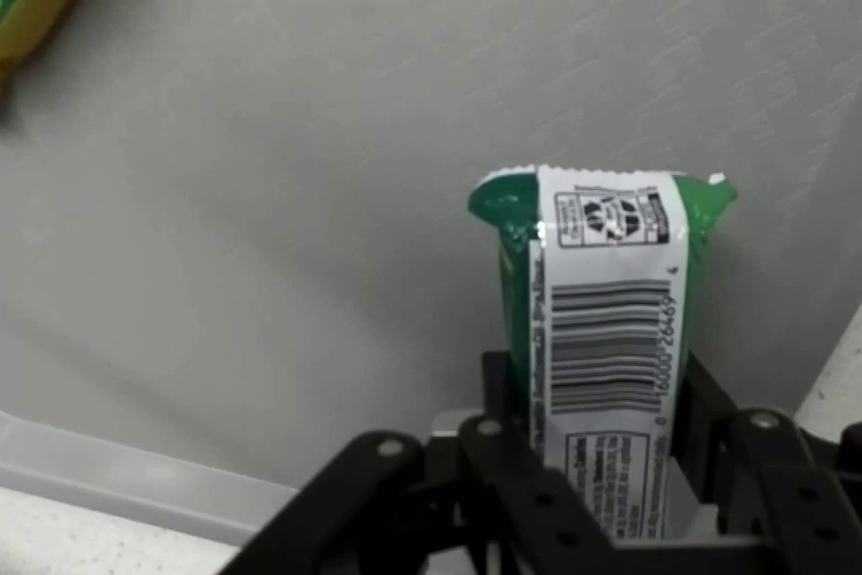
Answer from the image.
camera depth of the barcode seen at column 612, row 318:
137 millimeters
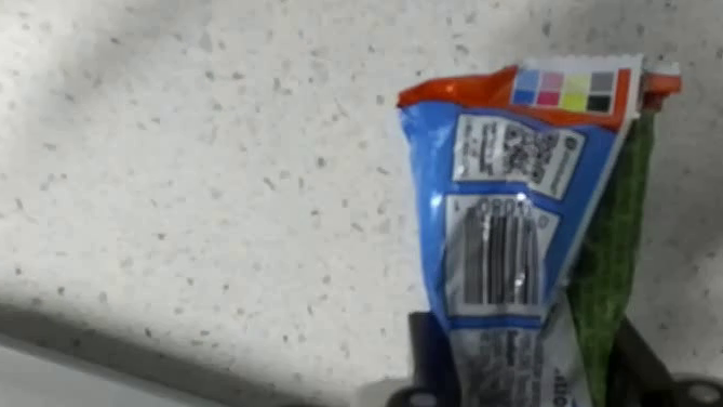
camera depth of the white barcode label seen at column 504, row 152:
141 millimeters
